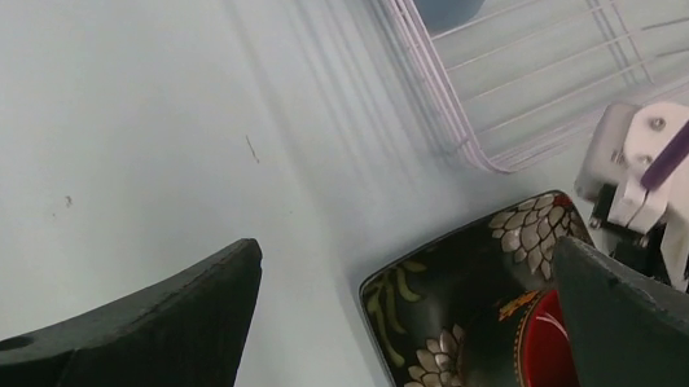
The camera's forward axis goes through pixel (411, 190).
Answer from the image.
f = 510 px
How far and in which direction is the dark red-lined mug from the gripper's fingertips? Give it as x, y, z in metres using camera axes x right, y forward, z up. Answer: [0.062, 0.138, -0.085]
